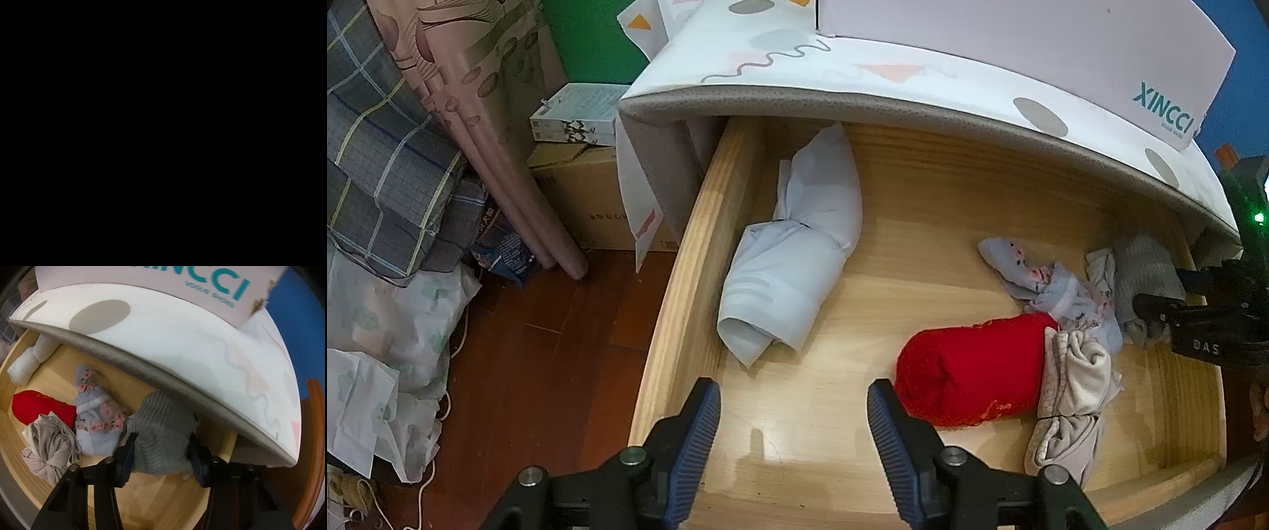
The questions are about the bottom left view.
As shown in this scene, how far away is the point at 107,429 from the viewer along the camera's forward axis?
0.14 meters

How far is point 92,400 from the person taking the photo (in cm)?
14.8

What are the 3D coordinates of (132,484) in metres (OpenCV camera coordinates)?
(-0.043, 0.127, 0.162)

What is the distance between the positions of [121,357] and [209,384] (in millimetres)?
52

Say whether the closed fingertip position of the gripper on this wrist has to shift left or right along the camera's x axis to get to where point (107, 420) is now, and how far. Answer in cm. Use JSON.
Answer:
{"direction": "left", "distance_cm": 6.6}

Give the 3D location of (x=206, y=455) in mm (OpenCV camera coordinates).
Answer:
(35, 39, 81)

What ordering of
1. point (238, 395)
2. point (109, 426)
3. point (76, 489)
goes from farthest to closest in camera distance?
1. point (109, 426)
2. point (238, 395)
3. point (76, 489)

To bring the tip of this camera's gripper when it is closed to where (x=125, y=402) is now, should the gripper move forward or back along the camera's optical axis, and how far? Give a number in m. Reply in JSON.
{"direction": "forward", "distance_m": 0.062}

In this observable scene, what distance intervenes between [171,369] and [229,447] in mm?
124

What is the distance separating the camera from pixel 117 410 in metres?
0.15

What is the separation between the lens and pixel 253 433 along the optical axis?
68 millimetres

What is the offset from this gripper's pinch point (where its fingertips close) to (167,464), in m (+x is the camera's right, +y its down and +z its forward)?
(0.006, 0.016, -0.034)

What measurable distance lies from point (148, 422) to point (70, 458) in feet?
0.52

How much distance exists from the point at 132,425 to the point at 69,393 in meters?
0.15

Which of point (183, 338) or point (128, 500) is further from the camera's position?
point (128, 500)

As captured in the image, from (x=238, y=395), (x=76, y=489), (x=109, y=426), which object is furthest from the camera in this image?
(x=109, y=426)

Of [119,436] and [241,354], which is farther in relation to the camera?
[119,436]

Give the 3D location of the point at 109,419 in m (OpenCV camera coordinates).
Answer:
(-0.064, 0.022, 0.147)

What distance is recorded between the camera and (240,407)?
68 millimetres

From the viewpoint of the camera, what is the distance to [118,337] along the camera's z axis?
0.06 meters

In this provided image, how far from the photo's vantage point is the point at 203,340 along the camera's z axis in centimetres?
7.4

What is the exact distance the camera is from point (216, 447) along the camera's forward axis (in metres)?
0.14

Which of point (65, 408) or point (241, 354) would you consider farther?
point (65, 408)

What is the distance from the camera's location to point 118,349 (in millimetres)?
62

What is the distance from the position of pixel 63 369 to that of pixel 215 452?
29.5cm

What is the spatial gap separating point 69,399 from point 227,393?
22.4 cm

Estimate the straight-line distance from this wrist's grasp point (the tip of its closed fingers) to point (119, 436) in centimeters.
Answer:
5.5
